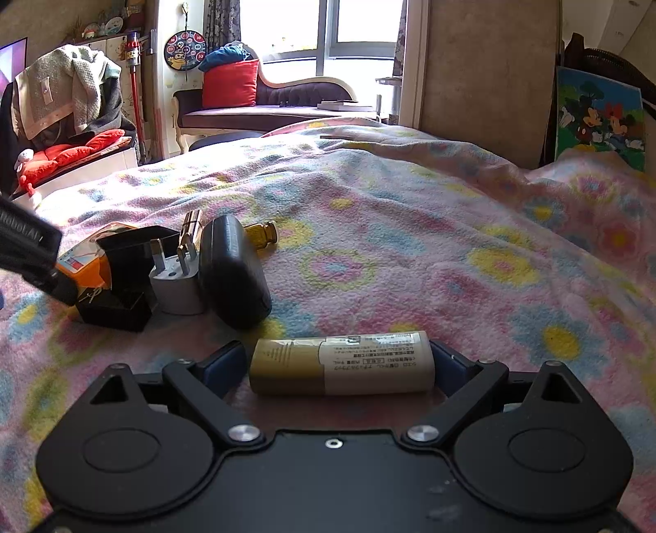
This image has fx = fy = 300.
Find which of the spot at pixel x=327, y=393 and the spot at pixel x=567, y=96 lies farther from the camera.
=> spot at pixel x=567, y=96
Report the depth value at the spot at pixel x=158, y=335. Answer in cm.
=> 15.9
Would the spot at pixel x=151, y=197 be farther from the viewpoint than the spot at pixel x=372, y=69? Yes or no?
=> no
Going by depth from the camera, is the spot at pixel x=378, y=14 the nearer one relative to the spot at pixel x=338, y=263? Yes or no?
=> no
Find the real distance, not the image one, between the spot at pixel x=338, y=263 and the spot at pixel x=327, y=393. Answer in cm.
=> 11.8
